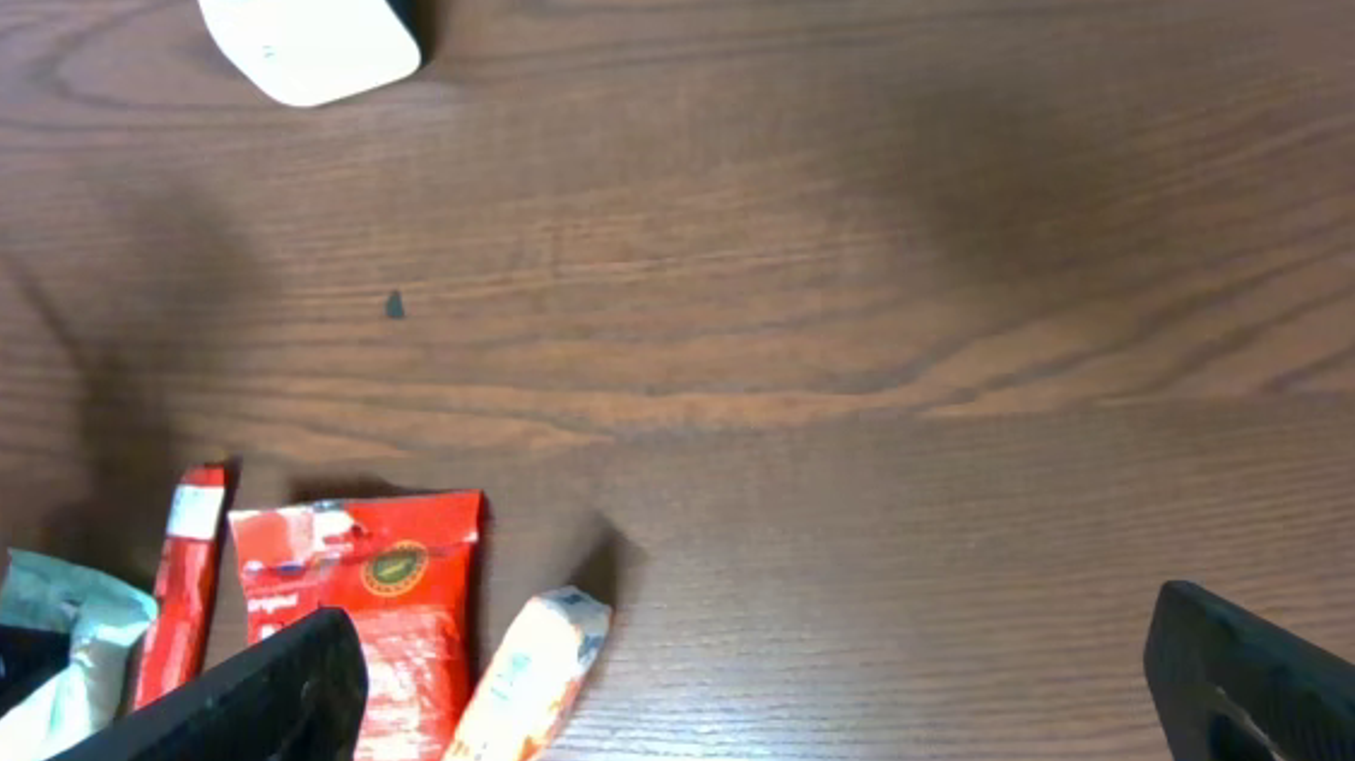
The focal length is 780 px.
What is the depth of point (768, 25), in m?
0.395
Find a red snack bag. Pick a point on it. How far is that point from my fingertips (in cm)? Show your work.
Where the fingertips would meet: pixel (734, 666), depth ≈ 9.5 cm
Red snack bag: pixel (191, 552), depth ≈ 38.1 cm
Ahead = object depth - fingertip depth = 38.1 - 9.5 = 28.6 cm
Right of the fingertips ≈ -26.8 cm
Down from the fingertips ≈ 5.1 cm
Distance = √(ahead² + right² + down²) = √(28.6² + (-26.8)² + 5.1²) = 39.5 cm
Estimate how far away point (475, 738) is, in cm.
29.8
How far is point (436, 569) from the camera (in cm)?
34.7
